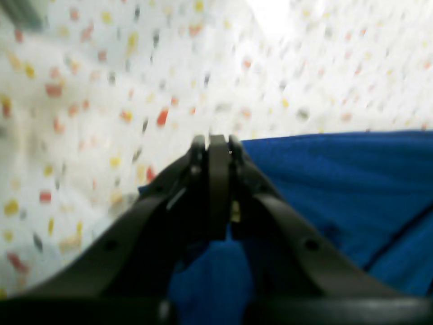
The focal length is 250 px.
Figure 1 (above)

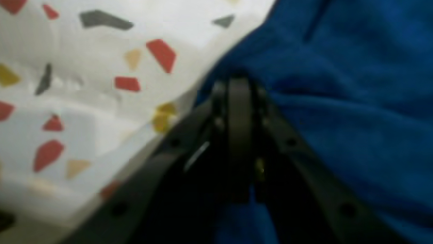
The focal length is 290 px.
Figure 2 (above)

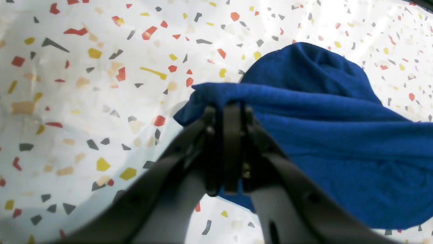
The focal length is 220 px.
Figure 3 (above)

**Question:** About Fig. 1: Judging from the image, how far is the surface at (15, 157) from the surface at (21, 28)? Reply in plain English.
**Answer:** They're about 12.2 centimeters apart.

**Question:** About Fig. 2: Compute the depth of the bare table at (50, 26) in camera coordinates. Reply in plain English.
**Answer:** Roughly 11.6 centimeters.

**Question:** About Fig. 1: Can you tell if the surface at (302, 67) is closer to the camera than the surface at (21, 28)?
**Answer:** Nope

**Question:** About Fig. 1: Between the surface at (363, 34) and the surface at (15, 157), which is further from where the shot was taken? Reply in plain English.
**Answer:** That would be the surface at (363, 34).

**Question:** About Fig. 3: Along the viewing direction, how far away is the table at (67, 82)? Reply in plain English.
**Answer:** Roughly 21.5 centimeters from the viewpoint.

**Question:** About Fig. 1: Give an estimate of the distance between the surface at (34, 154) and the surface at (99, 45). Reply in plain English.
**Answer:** The distance is about 11.9 centimeters.

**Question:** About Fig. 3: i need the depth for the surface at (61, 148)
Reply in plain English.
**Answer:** Close to 20.0 centimeters.

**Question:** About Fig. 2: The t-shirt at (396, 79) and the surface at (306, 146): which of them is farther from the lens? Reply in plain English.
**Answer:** The t-shirt at (396, 79), it's more distant.

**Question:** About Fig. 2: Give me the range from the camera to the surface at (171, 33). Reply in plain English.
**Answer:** 12.0 centimeters, roughly.

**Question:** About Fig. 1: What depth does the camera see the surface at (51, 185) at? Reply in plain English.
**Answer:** I'd estimate 20.8 centimeters.

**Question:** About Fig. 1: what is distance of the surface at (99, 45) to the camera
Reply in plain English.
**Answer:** I'd estimate 23.7 centimeters.

